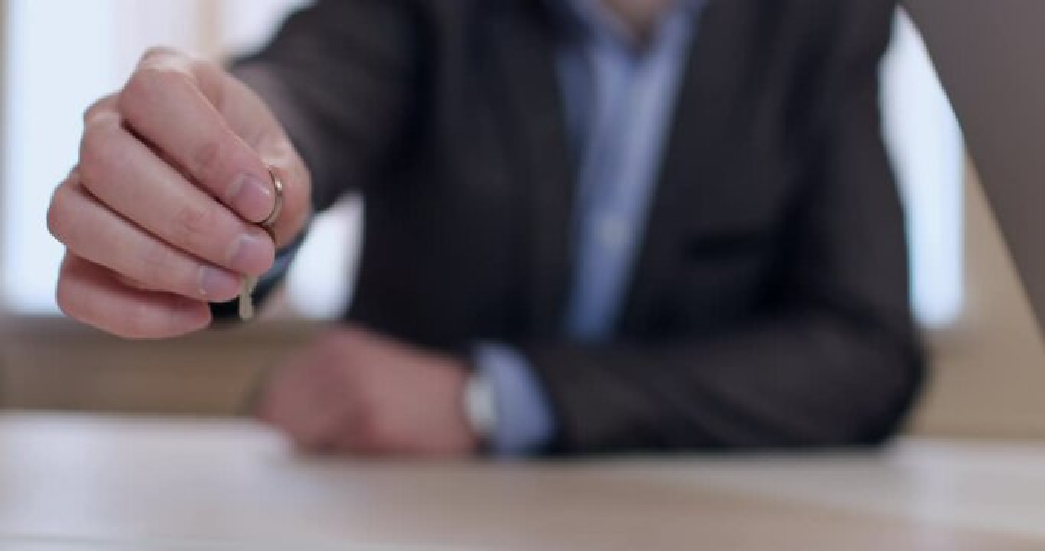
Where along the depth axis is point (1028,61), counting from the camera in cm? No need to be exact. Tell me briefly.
Approximately 65cm.
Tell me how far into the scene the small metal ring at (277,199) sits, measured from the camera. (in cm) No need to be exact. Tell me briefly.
68cm, roughly.
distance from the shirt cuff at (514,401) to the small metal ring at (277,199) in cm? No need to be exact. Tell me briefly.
Approximately 54cm.
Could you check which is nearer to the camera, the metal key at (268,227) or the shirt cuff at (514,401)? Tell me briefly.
The metal key is in front.
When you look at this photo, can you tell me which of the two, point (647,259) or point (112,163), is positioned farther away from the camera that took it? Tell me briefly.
Point (647,259) lies farther out.
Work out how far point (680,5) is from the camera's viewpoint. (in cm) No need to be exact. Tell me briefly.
I'd say 144cm.
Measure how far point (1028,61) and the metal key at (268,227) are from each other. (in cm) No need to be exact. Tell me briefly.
Close to 27cm.
